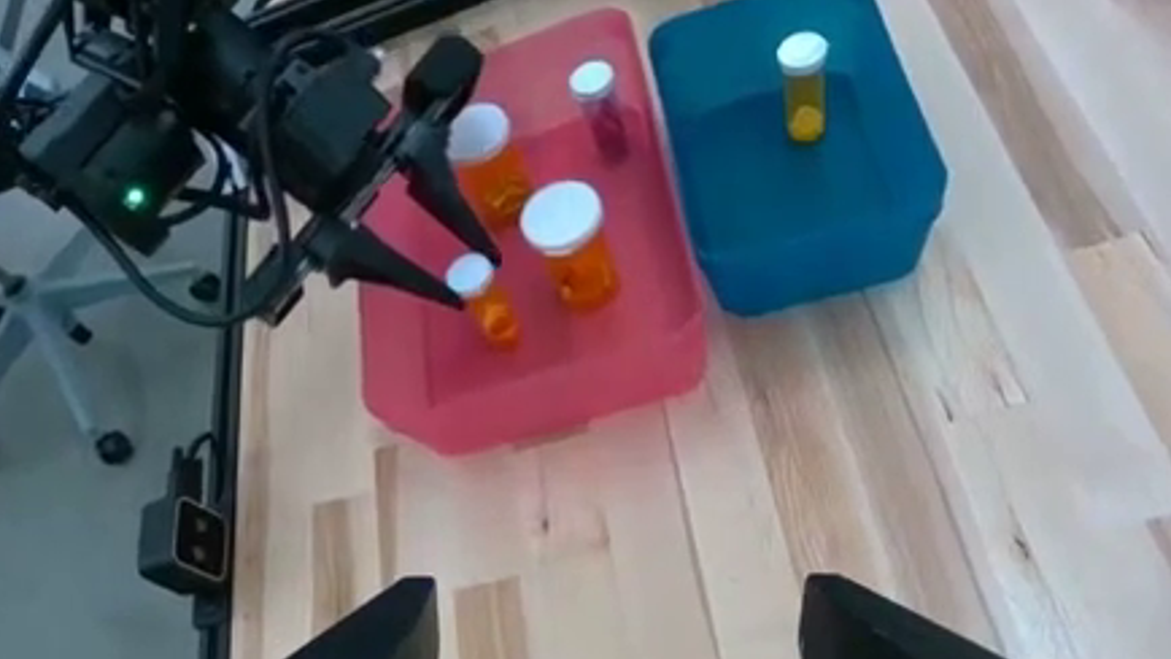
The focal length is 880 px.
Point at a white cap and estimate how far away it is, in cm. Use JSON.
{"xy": [562, 212], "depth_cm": 48.4}
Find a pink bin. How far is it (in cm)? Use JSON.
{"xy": [424, 344], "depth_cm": 56.1}
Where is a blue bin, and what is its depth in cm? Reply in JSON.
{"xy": [875, 171], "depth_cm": 51.5}
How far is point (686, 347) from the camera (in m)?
0.452
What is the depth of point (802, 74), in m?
0.495
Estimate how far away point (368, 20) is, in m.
0.700
